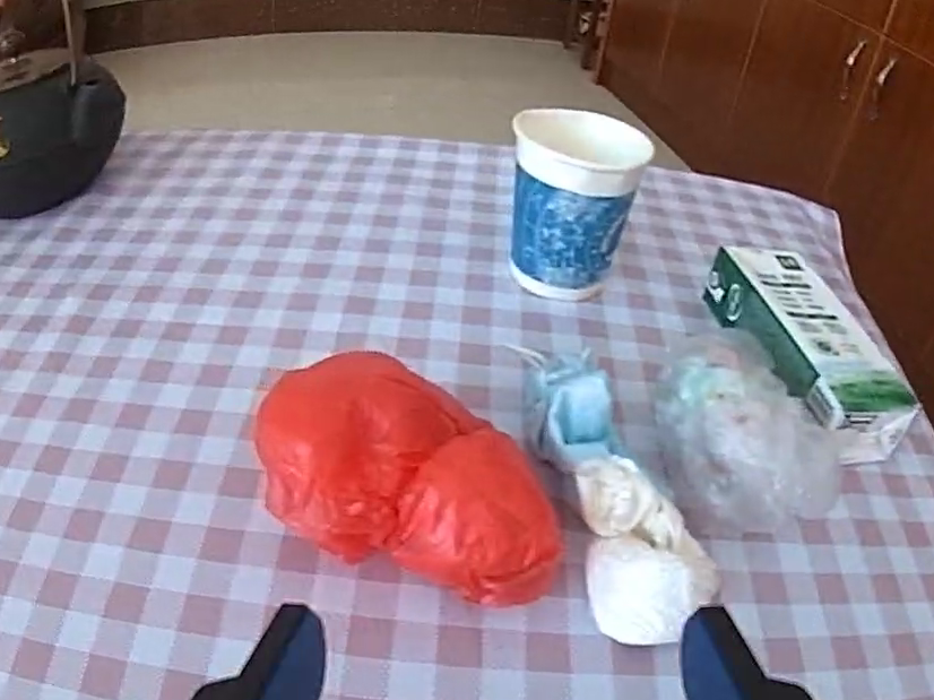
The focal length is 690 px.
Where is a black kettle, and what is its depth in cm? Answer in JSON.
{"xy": [28, 131], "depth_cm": 31.6}
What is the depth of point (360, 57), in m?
1.988
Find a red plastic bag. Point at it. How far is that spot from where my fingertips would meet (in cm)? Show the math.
Where the fingertips would meet: pixel (493, 620), depth ≈ 13.1 cm
Red plastic bag: pixel (374, 458), depth ≈ 20.5 cm
Ahead = object depth − fingertip depth = 20.5 − 13.1 = 7.4 cm
Right of the fingertips ≈ -3.6 cm
Down from the fingertips ≈ -2.9 cm
Distance = √(ahead² + right² + down²) = √(7.4² + (-3.6)² + (-2.9)²) = 8.7 cm
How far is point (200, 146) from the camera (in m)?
0.447
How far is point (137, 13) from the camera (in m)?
1.898
